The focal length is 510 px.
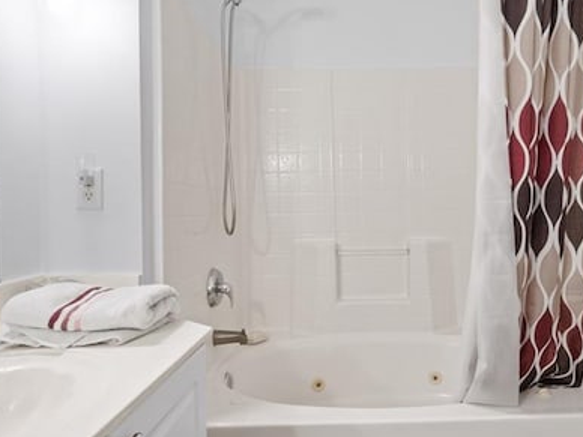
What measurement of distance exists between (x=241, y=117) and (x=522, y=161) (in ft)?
4.61

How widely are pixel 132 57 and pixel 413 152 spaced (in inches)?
53.6

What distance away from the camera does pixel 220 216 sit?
7.19 ft

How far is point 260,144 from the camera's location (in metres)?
2.44

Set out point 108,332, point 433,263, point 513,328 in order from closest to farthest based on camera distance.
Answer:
point 108,332
point 513,328
point 433,263

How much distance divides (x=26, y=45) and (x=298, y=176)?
1.24 m

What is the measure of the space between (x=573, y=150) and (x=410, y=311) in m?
1.13

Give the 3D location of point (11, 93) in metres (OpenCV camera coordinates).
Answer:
(-0.71, -0.32, 1.44)

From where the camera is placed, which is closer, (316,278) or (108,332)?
(108,332)

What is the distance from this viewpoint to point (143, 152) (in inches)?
57.2

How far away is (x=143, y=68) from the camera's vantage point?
1.46m

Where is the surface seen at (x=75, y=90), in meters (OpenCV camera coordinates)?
(-0.56, -0.34, 1.45)

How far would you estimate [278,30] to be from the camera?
243 centimetres

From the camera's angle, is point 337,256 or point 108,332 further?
point 337,256

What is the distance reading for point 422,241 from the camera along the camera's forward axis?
7.63ft

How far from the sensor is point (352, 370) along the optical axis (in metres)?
2.27

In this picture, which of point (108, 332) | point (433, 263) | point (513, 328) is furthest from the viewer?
point (433, 263)

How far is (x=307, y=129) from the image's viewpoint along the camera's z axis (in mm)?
2414

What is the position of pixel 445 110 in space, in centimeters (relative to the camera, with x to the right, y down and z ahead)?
(73, -51, 234)

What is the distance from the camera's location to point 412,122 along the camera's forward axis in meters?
2.36

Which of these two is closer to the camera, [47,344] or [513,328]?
[47,344]

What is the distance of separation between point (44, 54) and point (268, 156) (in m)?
1.13

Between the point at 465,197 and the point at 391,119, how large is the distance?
1.66 ft
